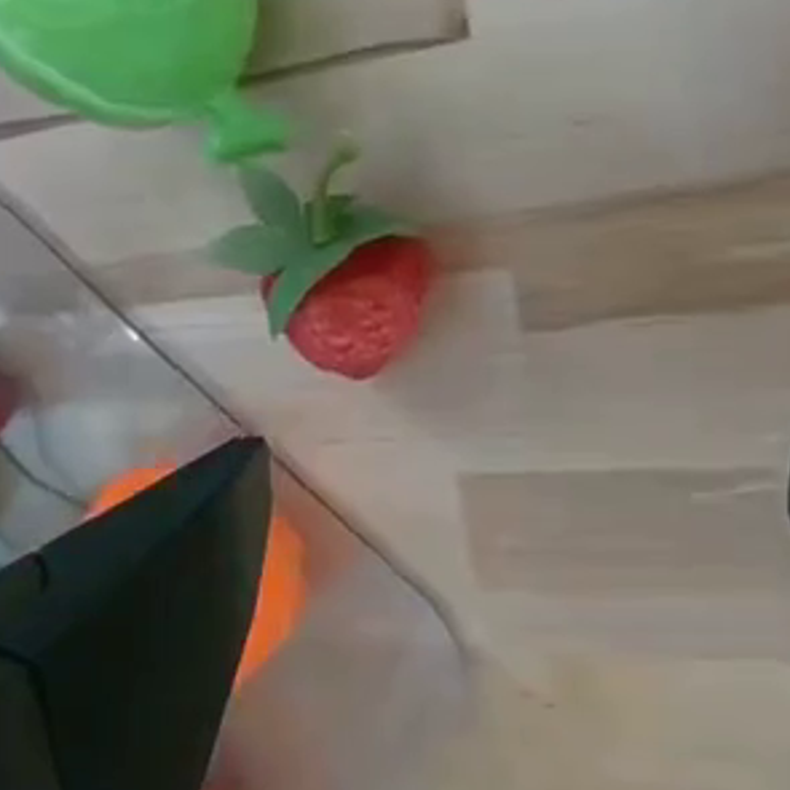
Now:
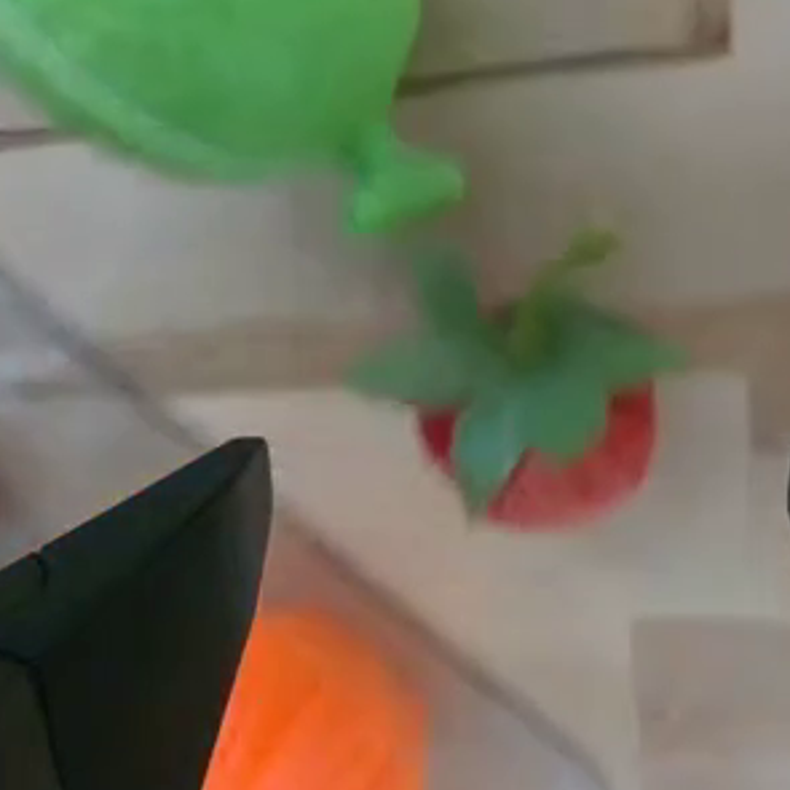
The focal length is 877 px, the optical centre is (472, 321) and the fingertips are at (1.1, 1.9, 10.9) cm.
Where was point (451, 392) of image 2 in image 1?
[275, 265]
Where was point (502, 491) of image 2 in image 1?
[292, 323]
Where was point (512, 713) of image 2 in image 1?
[380, 555]
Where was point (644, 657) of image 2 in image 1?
[469, 503]
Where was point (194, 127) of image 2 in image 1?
[99, 86]
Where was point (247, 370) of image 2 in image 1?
[185, 284]
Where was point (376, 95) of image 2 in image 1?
[223, 66]
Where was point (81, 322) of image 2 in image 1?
[79, 254]
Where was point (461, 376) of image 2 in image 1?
[280, 254]
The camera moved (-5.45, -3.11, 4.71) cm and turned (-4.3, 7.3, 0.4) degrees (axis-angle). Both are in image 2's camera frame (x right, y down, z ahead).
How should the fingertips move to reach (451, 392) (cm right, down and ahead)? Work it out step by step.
Match in image 1: (275, 265)
Lens distortion: small
With the camera's turn undone = (275, 265) rotated by (4.3, -7.3, -0.4) degrees = (151, 197)
Shift in x = 151 - 451 = -300 px
Pixels from centre = 151 - 472 = -321 px
Depth = (focal length · move right - pixels from centre · move ahead) / shift = (877 · (-5.45) - (-321) · 4.71) / (-300) = (-4779.65 - (-1511.91)) / (-300) = -3267.74 / (-300) = 10.9 cm
Right of the camera = (x - centre x) · depth / focal length = (451 - 472) · 10.9 / 877 = -0.3 cm
Down from the camera = (y - centre y) · depth / focal length = (392 - 321) · 10.9 / 877 = 0.9 cm
From the fingertips = (right, down, depth) - fingertips = (-0.3, 0.9, 10.9) - (1.1, 1.9, 10.9) = (-1.4, -1.0, 0.0) cm
If I closed now, would that point be between the fingertips? yes
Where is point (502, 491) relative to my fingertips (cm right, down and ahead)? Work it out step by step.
Match in image 1: (292, 323)
Lens distortion: small
With the camera's turn undone = (292, 323) rotated by (4.3, -7.3, -0.4) degrees = (171, 258)
Shift in x = 171 - 502 = -331 px
Pixels from centre = 171 - 472 = -301 px
Depth = (focal length · move right - pixels from centre · move ahead) / shift = (877 · (-5.45) - (-301) · 4.71) / (-331) = (-4779.65 - (-1417.71)) / (-331) = -3361.94 / (-331) = 10.2 cm
Right of the camera = (x - centre x) · depth / focal length = (502 - 472) · 10.2 / 877 = 0.3 cm
Down from the camera = (y - centre y) · depth / focal length = (491 - 321) · 10.2 / 877 = 2.0 cm
From the fingertips = (right, down, depth) - fingertips = (0.3, 2.0, 10.2) - (1.1, 1.9, 10.9) = (-0.8, 0.1, -0.7) cm
If I closed now, would that point be between the fingertips? yes
